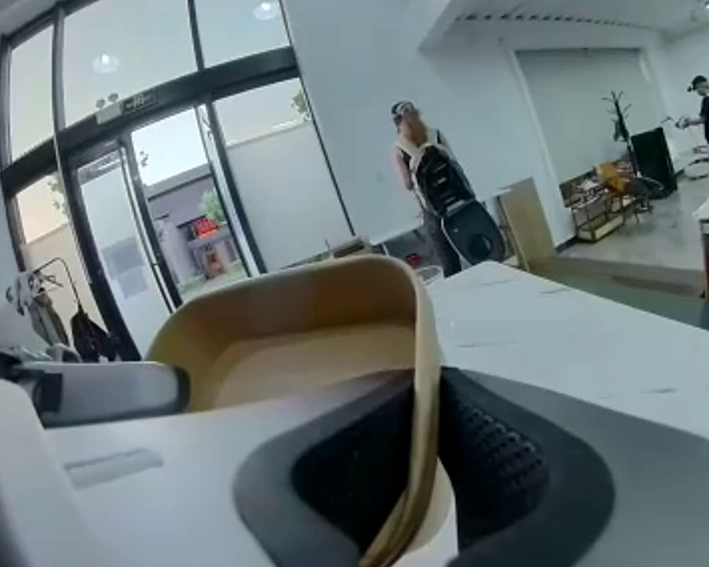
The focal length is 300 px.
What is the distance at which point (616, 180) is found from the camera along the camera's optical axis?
2.559 m

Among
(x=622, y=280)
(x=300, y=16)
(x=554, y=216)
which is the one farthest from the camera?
(x=554, y=216)

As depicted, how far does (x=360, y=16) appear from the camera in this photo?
240.5cm

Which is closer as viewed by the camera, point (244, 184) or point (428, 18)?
point (428, 18)

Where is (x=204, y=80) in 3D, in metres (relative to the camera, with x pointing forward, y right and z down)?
(2.575, -1.600, -1.895)

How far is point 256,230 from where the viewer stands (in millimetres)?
2968

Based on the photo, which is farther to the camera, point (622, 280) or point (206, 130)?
point (206, 130)

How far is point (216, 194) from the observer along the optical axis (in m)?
2.935

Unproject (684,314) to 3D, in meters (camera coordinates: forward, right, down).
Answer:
(0.994, 1.640, 0.256)

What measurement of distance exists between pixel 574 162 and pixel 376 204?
2662mm

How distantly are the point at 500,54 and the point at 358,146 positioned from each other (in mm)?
2064

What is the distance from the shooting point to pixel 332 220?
299.8cm

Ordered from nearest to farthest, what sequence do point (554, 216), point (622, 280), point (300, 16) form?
point (622, 280)
point (300, 16)
point (554, 216)

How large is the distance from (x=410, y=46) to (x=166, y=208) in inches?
117.53

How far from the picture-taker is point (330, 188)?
116.11 inches

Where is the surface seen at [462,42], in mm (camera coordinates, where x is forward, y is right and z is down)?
(2508, 1062, -2626)

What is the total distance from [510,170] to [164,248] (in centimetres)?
367.2

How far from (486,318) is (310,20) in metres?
3.365

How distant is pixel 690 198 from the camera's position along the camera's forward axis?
227.6cm

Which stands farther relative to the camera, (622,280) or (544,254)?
(544,254)

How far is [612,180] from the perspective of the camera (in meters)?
2.583

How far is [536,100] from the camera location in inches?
109.50

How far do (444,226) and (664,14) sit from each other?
17.377ft
